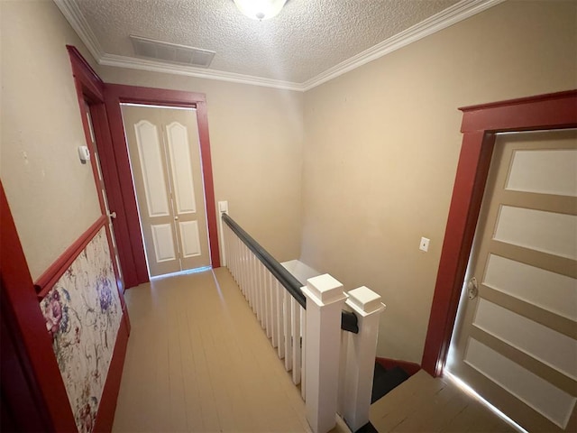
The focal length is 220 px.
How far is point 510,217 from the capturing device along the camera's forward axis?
139cm

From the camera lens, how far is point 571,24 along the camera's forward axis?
1.02 m

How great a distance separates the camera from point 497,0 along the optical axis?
1.21 metres

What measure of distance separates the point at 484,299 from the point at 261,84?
299 cm

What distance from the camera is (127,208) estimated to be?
2297 mm

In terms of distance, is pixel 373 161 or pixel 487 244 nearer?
pixel 487 244

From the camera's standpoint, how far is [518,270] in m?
1.39

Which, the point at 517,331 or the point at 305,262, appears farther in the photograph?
the point at 305,262

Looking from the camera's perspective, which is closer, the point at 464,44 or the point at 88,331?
the point at 88,331

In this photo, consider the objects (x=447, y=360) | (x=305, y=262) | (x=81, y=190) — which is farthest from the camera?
(x=305, y=262)

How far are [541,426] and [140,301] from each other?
3.24 m

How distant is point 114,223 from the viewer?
225cm

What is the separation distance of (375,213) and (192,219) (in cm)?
215

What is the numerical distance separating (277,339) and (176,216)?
6.25 feet

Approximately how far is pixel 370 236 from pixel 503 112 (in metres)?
1.33

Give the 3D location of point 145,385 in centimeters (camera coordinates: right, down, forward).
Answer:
(-90, 106, 137)

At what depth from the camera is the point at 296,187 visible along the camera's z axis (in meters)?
3.18

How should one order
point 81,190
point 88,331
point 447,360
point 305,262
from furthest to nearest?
1. point 305,262
2. point 447,360
3. point 81,190
4. point 88,331

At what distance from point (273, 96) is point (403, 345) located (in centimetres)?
309

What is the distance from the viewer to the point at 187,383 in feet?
4.56

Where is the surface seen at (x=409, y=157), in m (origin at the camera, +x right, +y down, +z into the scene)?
(0.99, -0.48, 1.77)

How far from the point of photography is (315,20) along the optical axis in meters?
1.50

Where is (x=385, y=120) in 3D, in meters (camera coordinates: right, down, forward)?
(0.86, -0.85, 1.93)
